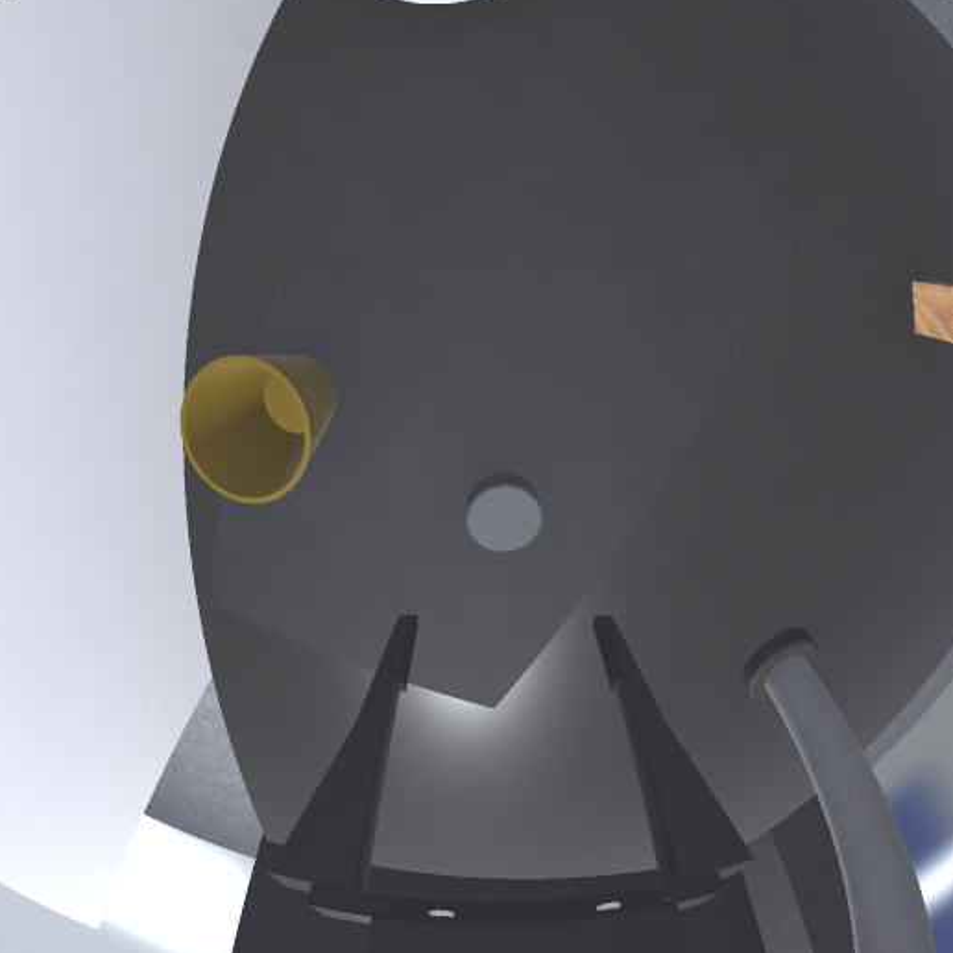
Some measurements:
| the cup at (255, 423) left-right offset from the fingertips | Left by 14.7 cm |
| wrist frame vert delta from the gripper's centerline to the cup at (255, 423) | Up by 5.6 cm |
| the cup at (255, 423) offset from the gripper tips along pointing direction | 10.1 cm |
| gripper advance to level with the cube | 11.5 cm |
